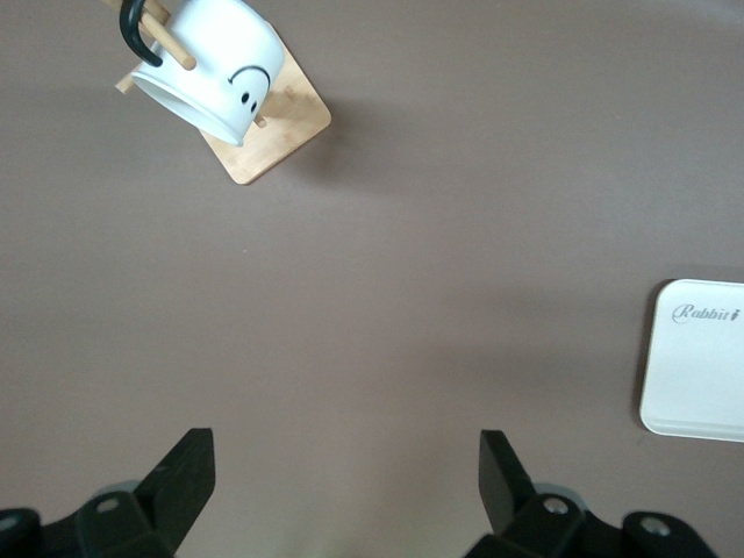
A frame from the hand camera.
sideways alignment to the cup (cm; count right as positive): -10.7
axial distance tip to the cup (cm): 18.5
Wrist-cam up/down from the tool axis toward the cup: up
